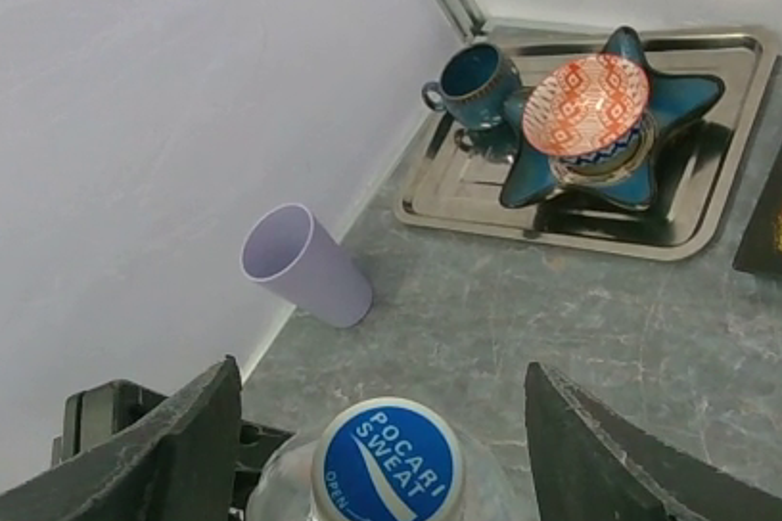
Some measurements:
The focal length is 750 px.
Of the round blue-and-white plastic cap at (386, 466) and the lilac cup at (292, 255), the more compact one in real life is the round blue-and-white plastic cap.
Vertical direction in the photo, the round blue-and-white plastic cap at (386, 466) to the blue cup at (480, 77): up.
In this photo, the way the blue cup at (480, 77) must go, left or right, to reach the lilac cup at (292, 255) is left.
